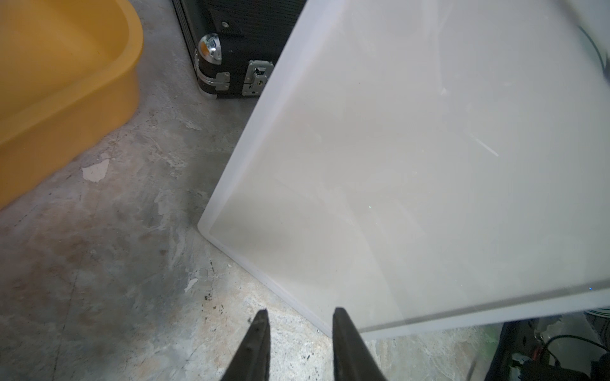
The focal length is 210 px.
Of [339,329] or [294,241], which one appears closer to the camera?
[339,329]

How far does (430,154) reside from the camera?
0.282ft

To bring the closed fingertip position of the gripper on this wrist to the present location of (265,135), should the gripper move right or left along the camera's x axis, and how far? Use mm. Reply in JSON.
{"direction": "left", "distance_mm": 18}

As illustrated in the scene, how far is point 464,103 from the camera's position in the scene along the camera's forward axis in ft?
0.242

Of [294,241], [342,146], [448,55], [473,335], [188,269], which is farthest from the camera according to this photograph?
[473,335]

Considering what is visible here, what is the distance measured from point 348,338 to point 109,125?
0.212m

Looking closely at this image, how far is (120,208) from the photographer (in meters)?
0.170

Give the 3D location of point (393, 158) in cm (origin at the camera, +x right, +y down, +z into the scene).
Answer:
(4.0, -1.4, 9.3)

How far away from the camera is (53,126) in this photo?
121 millimetres

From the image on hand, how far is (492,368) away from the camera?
279 millimetres

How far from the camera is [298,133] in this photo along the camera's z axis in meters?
0.103

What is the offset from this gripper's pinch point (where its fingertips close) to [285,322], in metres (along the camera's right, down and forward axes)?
(-0.014, 0.058, 0.098)

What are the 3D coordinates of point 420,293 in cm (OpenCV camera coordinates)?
(7.1, 5.5, 12.6)

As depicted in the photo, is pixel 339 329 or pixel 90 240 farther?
pixel 90 240

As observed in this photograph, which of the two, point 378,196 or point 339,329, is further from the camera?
point 378,196

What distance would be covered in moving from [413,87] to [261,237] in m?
0.124

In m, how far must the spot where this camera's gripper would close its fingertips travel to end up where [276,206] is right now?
0.060

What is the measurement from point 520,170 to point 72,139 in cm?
24.2

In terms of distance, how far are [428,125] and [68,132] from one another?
202 millimetres

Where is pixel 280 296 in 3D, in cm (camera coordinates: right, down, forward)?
(-1.9, 8.7, 19.4)

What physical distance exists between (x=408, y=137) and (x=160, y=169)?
19.8 cm

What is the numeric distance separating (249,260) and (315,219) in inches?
3.29

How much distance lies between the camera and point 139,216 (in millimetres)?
173

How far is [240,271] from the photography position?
0.191 m

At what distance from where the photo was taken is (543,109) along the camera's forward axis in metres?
0.067

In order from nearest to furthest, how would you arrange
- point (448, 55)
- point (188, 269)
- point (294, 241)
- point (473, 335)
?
point (448, 55) → point (294, 241) → point (188, 269) → point (473, 335)

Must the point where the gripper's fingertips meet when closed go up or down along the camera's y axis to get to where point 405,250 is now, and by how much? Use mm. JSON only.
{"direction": "up", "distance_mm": 22}
